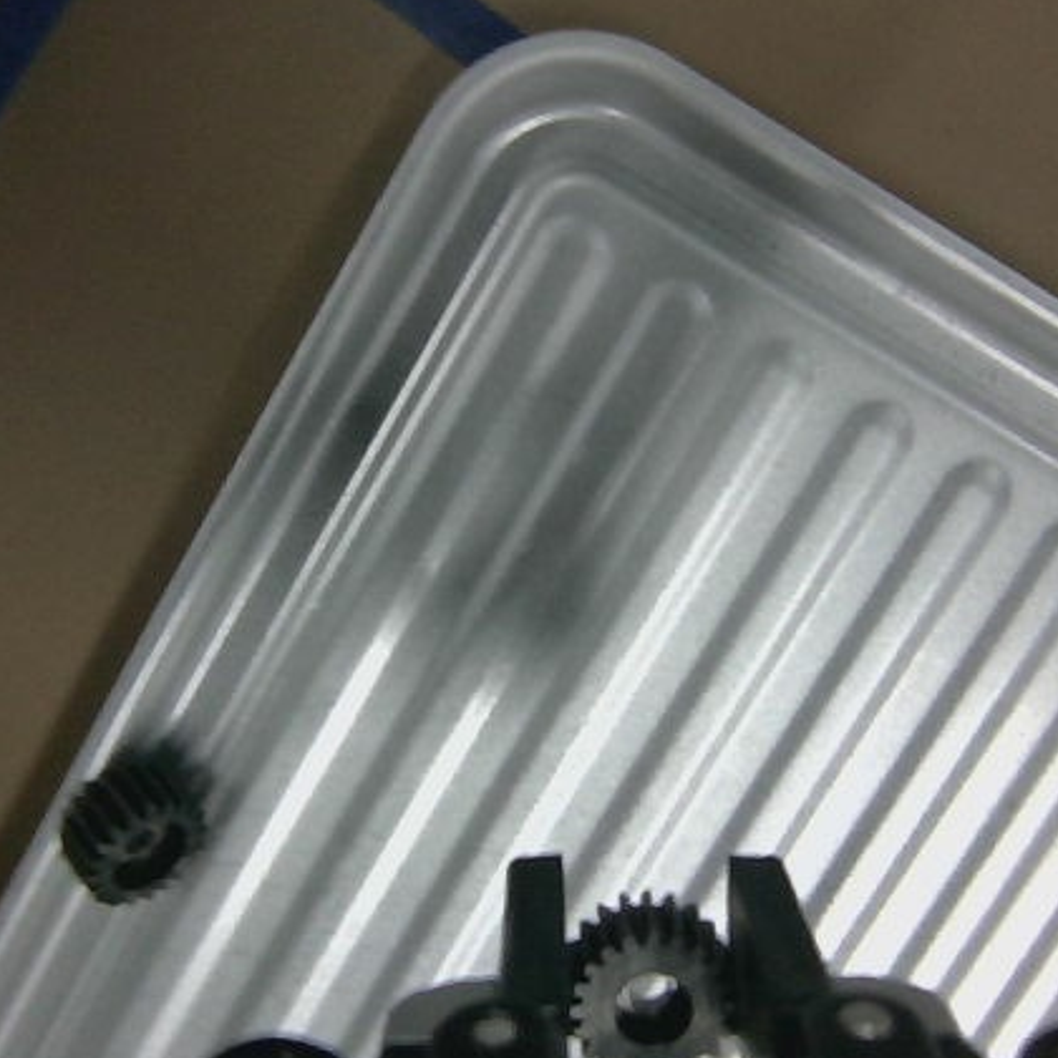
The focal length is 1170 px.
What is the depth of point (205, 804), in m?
0.21
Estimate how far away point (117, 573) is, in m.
0.20
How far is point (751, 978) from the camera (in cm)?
12.7
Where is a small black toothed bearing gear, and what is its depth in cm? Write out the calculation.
Position in the image: (132, 824)
Opposite edges: (81, 878), (193, 766)
Apparent size = √((193 − 81)² + (878 − 766)²) = 158 px
Physical size ≈ 2.6 cm
Distance = focal length × physical size / apparent size = 1170 × 2.6 / 158 = 19.3 cm
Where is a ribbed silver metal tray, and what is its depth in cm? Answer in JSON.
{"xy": [681, 512], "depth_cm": 20.2}
